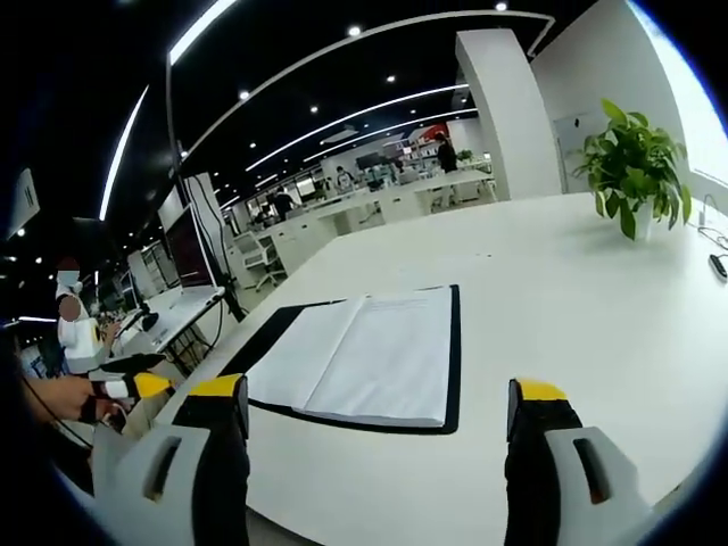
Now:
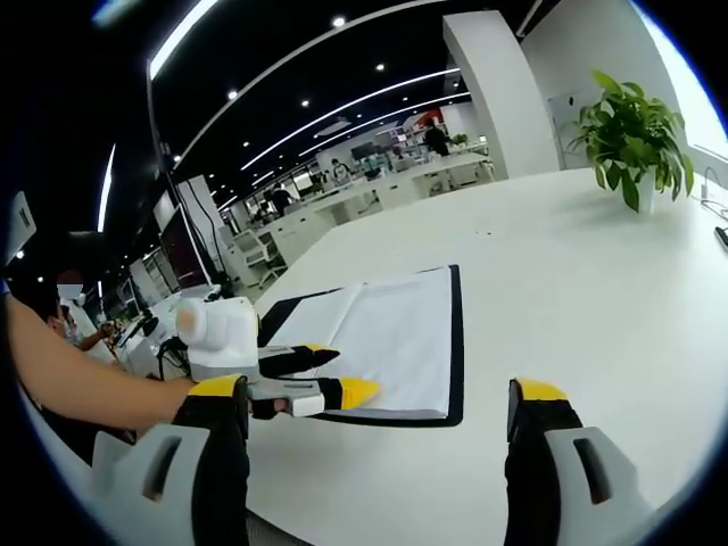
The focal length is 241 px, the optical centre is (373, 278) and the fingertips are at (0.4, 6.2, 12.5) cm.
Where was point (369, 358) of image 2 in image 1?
[370, 371]
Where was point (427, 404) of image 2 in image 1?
[425, 413]
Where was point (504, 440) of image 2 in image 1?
[503, 441]
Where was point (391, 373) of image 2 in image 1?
[392, 385]
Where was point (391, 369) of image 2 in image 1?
[392, 381]
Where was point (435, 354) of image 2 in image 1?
[434, 368]
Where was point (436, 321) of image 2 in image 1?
[436, 338]
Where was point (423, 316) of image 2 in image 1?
[424, 333]
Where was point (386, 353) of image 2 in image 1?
[387, 366]
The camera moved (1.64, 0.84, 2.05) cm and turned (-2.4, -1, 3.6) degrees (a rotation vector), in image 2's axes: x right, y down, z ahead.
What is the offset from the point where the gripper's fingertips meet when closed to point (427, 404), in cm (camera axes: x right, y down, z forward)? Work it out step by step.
In image 1: (425, 413)
Lens distortion: too large to triangulate
Depth by eye ~ 21.3 cm
Right of the camera ~ 5.3 cm
Down from the camera ~ 12.6 cm
Offset = (right, down, depth) - fingertips = (5.3, 12.6, 21.3) - (0.4, 6.2, 12.5) = (4.9, 6.4, 8.8) cm
Is that point where the fingertips would close? no
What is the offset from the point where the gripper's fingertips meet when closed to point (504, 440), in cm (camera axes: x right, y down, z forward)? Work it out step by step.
In image 1: (503, 441)
Lens distortion: too large to triangulate
Depth by eye ~ 15.6 cm
Right of the camera ~ 11.8 cm
Down from the camera ~ 14.7 cm
Offset = (right, down, depth) - fingertips = (11.8, 14.7, 15.6) - (0.4, 6.2, 12.5) = (11.4, 8.5, 3.1) cm
Is that point where the fingertips would close? no
